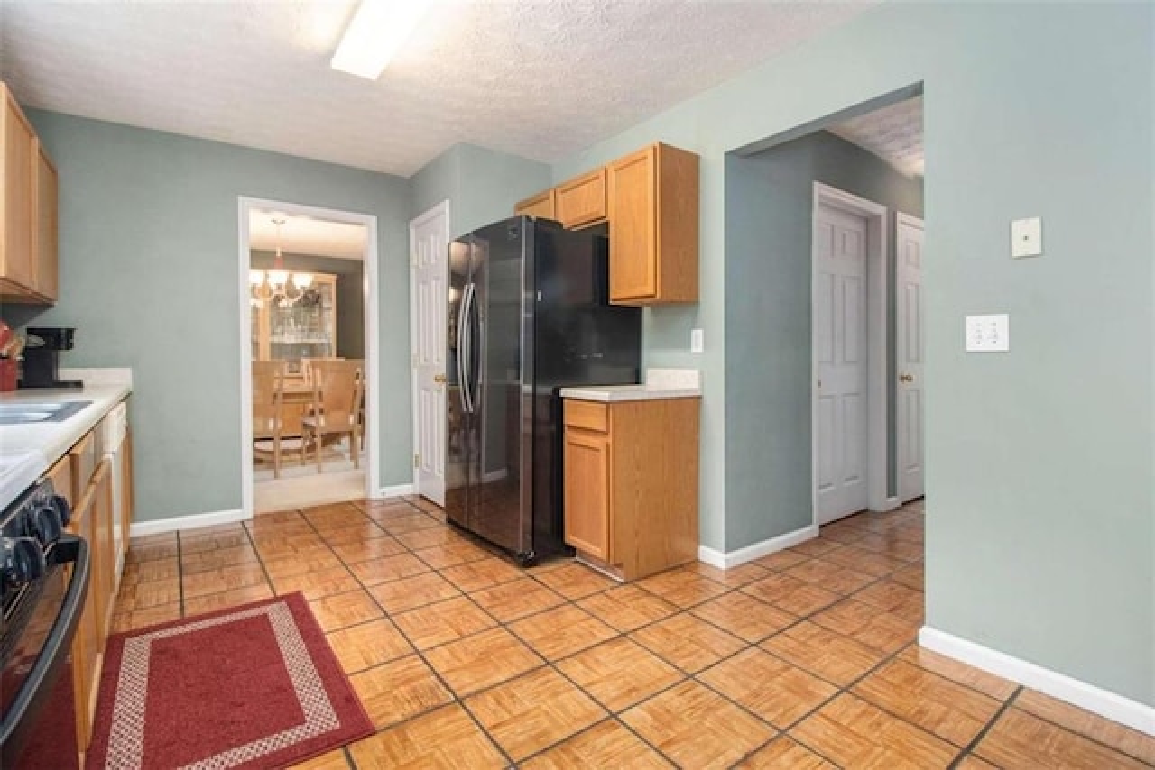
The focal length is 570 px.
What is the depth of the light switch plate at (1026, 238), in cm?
176.9
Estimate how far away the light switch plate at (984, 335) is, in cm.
185.9
